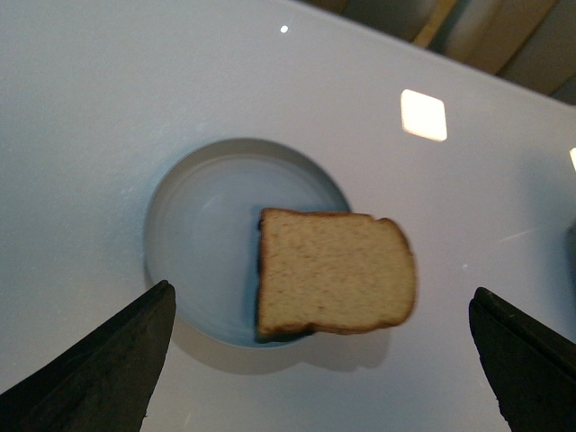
In order to align with the plate at pixel (202, 230), should the arm translate left or right? left
In the approach direction, what's the distance between the fingertips and the plate at pixel (202, 230) in metres? Just the number. 0.200
